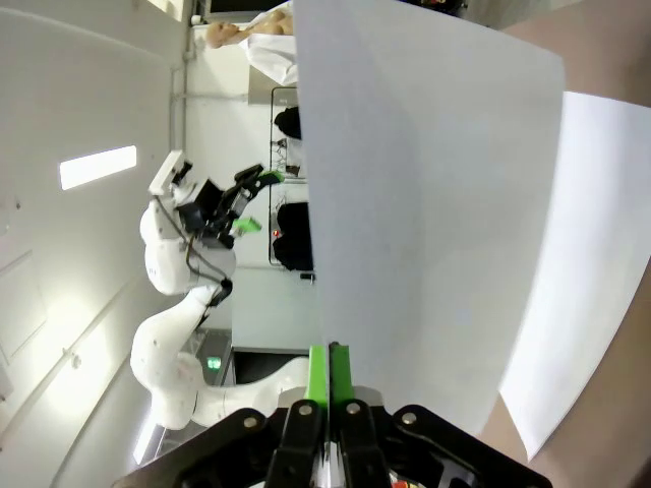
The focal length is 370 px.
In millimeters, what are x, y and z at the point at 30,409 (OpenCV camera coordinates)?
(-1802, 927, 1558)

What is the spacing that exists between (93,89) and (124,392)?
2.57 m

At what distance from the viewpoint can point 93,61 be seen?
6.695ft

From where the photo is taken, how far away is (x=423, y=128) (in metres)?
0.14

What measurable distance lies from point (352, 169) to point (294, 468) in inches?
3.97

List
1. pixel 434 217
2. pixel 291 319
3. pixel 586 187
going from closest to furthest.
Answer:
pixel 434 217, pixel 586 187, pixel 291 319

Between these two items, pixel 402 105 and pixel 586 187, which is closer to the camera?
pixel 402 105

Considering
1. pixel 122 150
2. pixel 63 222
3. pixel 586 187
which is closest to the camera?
pixel 586 187

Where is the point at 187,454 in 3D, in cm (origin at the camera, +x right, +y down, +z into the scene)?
(-3.7, 5.3, 8.4)

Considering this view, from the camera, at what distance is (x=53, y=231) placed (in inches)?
75.67

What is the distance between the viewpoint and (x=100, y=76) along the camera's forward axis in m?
2.21

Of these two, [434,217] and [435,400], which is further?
[435,400]

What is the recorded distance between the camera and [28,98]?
1.46m

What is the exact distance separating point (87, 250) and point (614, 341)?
2996mm

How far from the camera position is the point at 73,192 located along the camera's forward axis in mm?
2135

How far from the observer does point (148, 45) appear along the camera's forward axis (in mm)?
2843

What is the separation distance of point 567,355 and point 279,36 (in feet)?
6.79

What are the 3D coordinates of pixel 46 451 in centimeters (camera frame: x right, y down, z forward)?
(-181.6, 126.5, 162.1)

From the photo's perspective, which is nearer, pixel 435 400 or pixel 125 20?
pixel 435 400

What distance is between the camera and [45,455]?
1.60 metres

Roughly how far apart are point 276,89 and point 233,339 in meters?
3.55

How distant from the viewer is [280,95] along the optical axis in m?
4.11

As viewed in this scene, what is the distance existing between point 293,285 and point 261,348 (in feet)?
3.71
